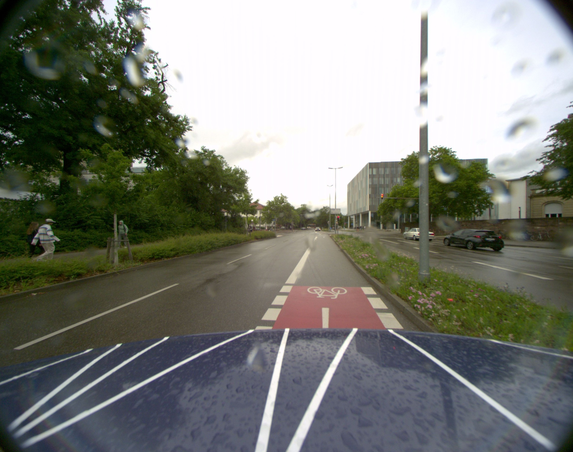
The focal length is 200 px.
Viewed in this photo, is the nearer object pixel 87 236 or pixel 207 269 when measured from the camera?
pixel 207 269

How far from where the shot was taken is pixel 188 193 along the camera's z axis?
26094mm

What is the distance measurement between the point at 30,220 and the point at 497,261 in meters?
24.9

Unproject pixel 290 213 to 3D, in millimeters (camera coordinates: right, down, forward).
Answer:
(1132, -4973, 70293)

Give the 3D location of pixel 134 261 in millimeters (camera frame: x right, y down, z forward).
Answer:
(-6422, 1380, 8435)

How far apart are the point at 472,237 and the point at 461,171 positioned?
99.4 feet

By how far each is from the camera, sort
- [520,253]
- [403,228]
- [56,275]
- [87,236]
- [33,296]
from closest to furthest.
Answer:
[33,296] < [56,275] < [87,236] < [520,253] < [403,228]

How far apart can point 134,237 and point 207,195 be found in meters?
13.3

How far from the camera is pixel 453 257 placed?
419 inches

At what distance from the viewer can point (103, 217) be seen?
13.5 m

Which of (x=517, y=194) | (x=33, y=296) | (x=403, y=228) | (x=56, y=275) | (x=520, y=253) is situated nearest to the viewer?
(x=33, y=296)

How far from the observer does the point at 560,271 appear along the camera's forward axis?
25.8 ft

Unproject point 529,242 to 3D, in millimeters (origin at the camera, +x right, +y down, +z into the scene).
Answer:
(22664, 1333, 18833)

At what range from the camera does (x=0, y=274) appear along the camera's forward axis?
4.93 metres

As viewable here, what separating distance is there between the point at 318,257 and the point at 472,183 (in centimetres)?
3394

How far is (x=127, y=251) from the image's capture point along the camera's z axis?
868 centimetres

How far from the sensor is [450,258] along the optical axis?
34.4 ft

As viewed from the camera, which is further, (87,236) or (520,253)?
(520,253)

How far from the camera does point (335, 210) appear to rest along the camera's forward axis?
36.9 metres

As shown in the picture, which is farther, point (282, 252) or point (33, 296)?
point (282, 252)

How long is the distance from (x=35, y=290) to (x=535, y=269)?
54.5 feet

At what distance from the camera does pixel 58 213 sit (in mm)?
11337

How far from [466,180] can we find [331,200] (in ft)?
115
